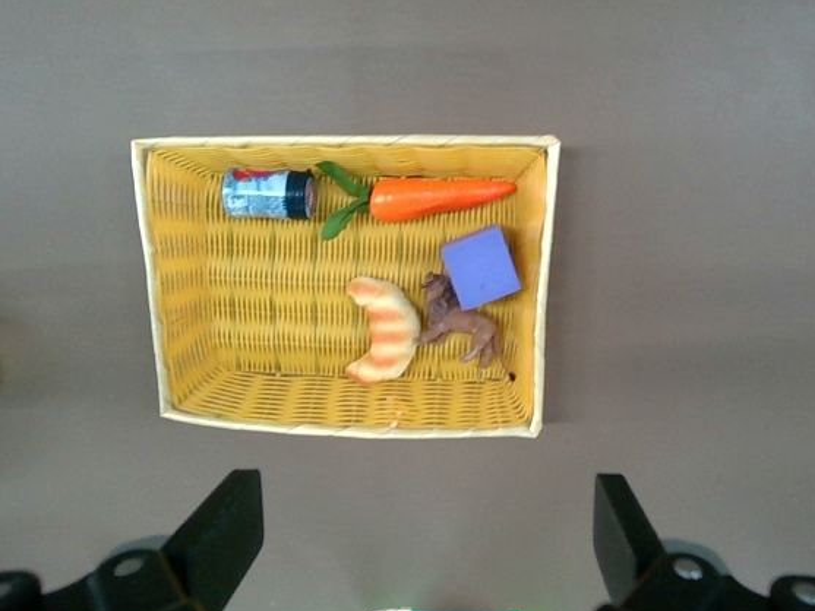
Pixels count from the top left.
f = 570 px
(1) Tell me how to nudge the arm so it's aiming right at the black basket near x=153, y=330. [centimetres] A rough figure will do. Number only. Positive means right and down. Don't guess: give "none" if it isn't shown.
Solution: none
